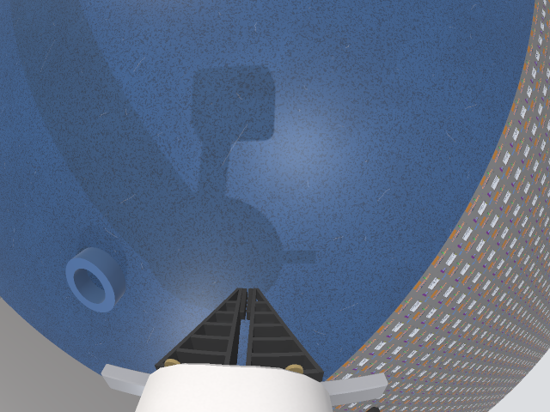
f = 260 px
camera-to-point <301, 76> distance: 13.4 centimetres
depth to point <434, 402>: 149.7 centimetres
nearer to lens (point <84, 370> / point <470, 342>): point <84, 370>
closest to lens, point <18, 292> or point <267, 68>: point <267, 68>
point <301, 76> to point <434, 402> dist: 271.9 centimetres
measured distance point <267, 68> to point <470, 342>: 207.8 centimetres
